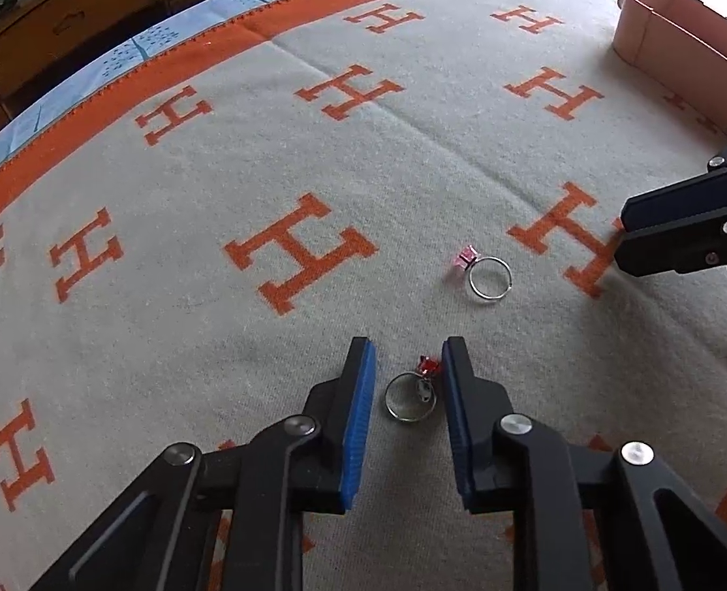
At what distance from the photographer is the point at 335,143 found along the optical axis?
0.609 feet

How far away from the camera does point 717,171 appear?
0.331 feet

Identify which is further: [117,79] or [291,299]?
[117,79]

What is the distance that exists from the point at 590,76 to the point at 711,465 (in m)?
0.23

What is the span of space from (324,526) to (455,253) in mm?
109

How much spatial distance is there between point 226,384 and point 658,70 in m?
0.32

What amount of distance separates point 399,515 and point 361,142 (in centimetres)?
16.1

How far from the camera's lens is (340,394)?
95 mm

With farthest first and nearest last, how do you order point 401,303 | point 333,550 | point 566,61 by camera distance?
point 566,61
point 401,303
point 333,550

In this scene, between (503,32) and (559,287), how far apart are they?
0.691 ft

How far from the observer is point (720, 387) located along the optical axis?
0.11 metres

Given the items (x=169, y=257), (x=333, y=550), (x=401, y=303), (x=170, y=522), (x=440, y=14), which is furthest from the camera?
(x=440, y=14)

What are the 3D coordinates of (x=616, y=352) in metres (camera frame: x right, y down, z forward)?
(0.090, 0.024, 0.123)

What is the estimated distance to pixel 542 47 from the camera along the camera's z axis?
0.716 feet

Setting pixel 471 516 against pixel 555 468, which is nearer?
pixel 555 468

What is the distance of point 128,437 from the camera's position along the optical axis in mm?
128

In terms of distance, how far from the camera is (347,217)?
0.16 m

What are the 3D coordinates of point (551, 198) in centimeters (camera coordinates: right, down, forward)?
(8.2, -4.1, 15.7)

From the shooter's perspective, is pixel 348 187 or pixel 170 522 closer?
pixel 170 522

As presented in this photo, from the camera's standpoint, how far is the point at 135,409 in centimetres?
13.3

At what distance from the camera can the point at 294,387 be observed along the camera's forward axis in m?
0.13

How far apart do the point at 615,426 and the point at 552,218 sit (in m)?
0.09

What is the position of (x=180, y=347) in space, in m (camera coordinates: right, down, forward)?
(-0.071, 0.022, 0.144)
